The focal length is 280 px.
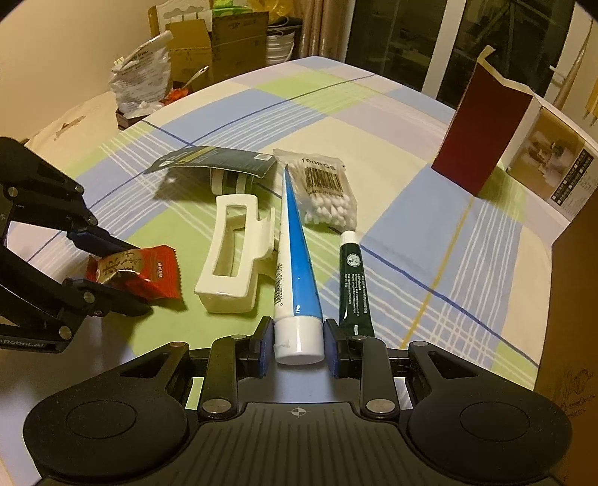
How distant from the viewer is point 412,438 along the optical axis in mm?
42

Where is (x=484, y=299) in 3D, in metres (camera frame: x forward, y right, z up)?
(0.197, 0.157, -0.035)

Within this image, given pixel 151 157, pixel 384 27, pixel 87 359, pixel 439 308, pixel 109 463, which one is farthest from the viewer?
pixel 384 27

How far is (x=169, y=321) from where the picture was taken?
0.165 m

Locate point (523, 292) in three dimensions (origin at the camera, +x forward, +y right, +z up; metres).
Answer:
(0.204, 0.217, -0.033)

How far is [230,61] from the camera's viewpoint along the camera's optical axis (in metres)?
0.910

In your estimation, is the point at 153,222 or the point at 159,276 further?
the point at 153,222

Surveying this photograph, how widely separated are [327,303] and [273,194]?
0.368 ft

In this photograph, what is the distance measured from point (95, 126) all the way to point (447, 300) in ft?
4.203

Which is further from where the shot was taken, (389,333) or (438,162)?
(438,162)

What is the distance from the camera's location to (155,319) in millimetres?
164

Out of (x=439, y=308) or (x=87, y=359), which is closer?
(x=87, y=359)

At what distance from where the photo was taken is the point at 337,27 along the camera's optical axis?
3.793 feet

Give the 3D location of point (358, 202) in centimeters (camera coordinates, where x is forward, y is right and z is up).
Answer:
(24.6, 5.4, 5.0)

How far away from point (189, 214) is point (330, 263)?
124 millimetres

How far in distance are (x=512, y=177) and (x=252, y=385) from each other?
17.39 inches

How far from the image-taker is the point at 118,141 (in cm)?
28.6

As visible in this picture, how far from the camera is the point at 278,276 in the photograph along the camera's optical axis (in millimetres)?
164

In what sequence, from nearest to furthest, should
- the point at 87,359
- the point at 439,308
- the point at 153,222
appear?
the point at 87,359, the point at 439,308, the point at 153,222

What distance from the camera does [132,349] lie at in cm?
14.9

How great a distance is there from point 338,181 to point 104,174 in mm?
253

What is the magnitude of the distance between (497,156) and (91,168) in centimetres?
46.1

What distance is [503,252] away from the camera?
0.231 metres
